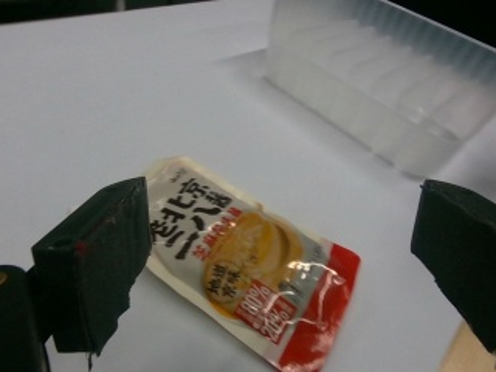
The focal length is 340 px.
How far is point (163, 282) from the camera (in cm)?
19.7
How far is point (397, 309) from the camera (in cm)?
21.5
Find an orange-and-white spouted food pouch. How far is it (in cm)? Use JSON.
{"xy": [265, 275], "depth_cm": 19.4}
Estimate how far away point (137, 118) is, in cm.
29.7
